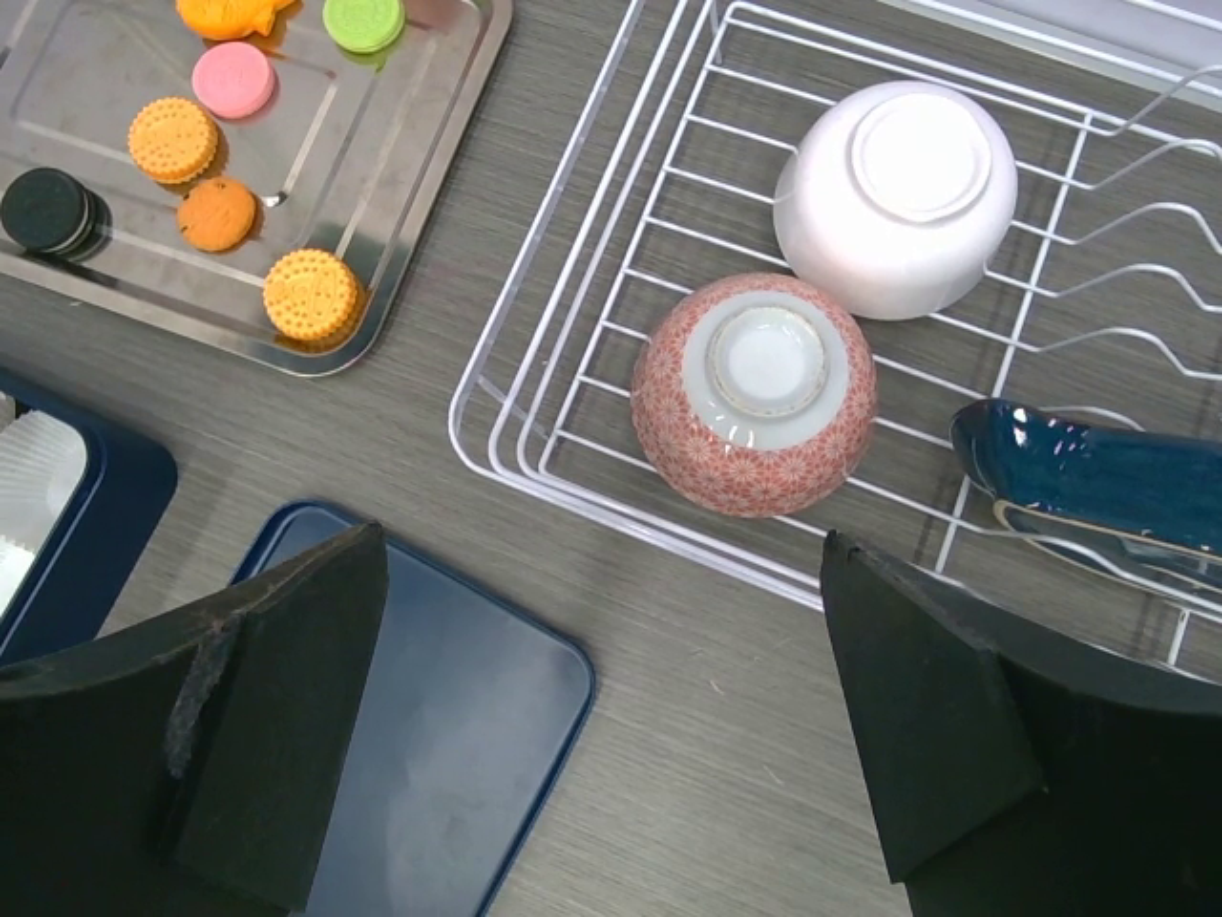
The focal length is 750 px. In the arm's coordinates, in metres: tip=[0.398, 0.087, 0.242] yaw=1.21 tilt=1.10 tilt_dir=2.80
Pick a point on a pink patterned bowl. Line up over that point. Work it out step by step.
Pink patterned bowl: at (753, 381)
Spot straight below the gripper: (624, 594)
Offset right in the picture ~ 0.053 m
Offset up in the picture ~ 0.082 m
Picture right, in the arm's axes = (cos(yaw), sin(yaw)) = (cos(1.21), sin(1.21)) = (0.353, 0.936)
Picture up, in the arm's axes = (-sin(yaw), cos(yaw)) = (-0.936, 0.353)
Move = offset right * picture right + offset up * picture up = 0.053 * (0.353, 0.936) + 0.082 * (-0.936, 0.353) = (-0.058, 0.079) m
Target = tip + move = (0.398, 0.087) + (-0.058, 0.079) = (0.340, 0.166) m
Distance to move = sqrt((-0.058)**2 + 0.079**2) = 0.098 m
Lined up already (within 0.02 m)? 0.098 >= 0.02, so no
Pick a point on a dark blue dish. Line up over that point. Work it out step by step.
Dark blue dish: at (1131, 495)
Spot straight below the gripper: (624, 594)
Offset right in the picture ~ 0.169 m
Offset up in the picture ~ 0.027 m
Picture right, in the arm's axes = (cos(yaw), sin(yaw)) = (cos(1.21), sin(1.21)) = (0.353, 0.936)
Picture up, in the arm's axes = (-sin(yaw), cos(yaw)) = (-0.936, 0.353)
Move = offset right * picture right + offset up * picture up = 0.169 * (0.353, 0.936) + 0.027 * (-0.936, 0.353) = (0.034, 0.168) m
Target = tip + move = (0.398, 0.087) + (0.034, 0.168) = (0.432, 0.255) m
Distance to move = sqrt(0.034**2 + 0.168**2) = 0.171 m
Lined up already (within 0.02 m)? 0.171 >= 0.02, so no
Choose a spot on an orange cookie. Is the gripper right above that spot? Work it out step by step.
Orange cookie: at (172, 138)
Spot straight below the gripper: (624, 594)
Offset right in the picture ~ -0.248 m
Offset up in the picture ~ 0.244 m
Picture right, in the arm's axes = (cos(yaw), sin(yaw)) = (cos(1.21), sin(1.21)) = (0.353, 0.936)
Picture up, in the arm's axes = (-sin(yaw), cos(yaw)) = (-0.936, 0.353)
Move = offset right * picture right + offset up * picture up = -0.248 * (0.353, 0.936) + 0.244 * (-0.936, 0.353) = (-0.316, -0.146) m
Target = tip + move = (0.398, 0.087) + (-0.316, -0.146) = (0.082, -0.059) m
Distance to move = sqrt((-0.316)**2 + (-0.146)**2) = 0.348 m
Lined up (within 0.02 m)? 0.348 >= 0.02, so no
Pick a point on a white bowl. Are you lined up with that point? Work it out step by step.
White bowl: at (898, 191)
Spot straight below the gripper: (624, 594)
Offset right in the picture ~ 0.118 m
Offset up in the picture ~ 0.165 m
Picture right, in the arm's axes = (cos(yaw), sin(yaw)) = (cos(1.21), sin(1.21)) = (0.353, 0.936)
Picture up, in the arm's axes = (-sin(yaw), cos(yaw)) = (-0.936, 0.353)
Move = offset right * picture right + offset up * picture up = 0.118 * (0.353, 0.936) + 0.165 * (-0.936, 0.353) = (-0.113, 0.169) m
Target = tip + move = (0.398, 0.087) + (-0.113, 0.169) = (0.285, 0.256) m
Distance to move = sqrt((-0.113)**2 + 0.169**2) = 0.203 m
Lined up (within 0.02 m)? 0.203 >= 0.02, so no
